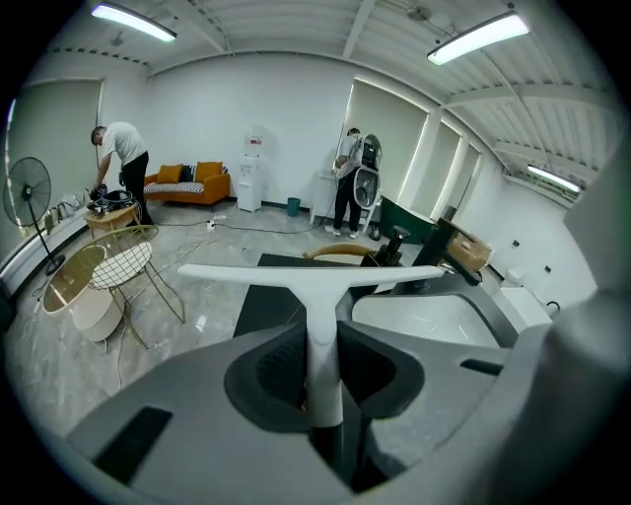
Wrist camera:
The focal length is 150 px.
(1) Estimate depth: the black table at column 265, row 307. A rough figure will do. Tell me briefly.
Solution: Looks like 23 centimetres.
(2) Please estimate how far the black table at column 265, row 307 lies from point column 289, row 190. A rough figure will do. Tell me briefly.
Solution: Somewhere around 250 centimetres.
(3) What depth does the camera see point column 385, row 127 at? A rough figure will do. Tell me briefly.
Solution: The depth is 202 centimetres.
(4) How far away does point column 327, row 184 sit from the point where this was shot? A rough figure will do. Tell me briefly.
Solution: Around 201 centimetres.
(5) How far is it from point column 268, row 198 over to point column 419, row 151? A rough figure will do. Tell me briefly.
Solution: About 302 centimetres, straight-line.
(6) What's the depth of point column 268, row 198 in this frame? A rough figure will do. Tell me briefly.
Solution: Roughly 248 centimetres from the viewpoint.
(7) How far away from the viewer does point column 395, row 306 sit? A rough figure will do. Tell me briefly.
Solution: It's about 29 centimetres away.
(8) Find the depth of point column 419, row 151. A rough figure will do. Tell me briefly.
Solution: 223 centimetres from the camera.
